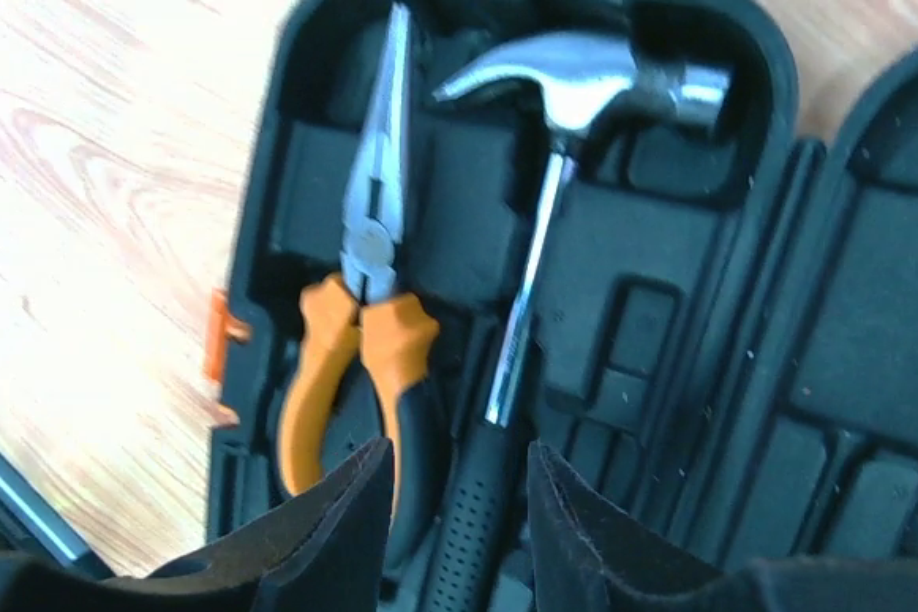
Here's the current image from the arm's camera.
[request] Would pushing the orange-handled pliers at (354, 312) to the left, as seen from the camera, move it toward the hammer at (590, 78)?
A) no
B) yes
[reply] A) no
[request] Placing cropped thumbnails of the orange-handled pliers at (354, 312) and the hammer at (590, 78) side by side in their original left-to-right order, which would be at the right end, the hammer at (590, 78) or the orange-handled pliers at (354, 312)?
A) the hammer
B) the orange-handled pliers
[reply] A) the hammer
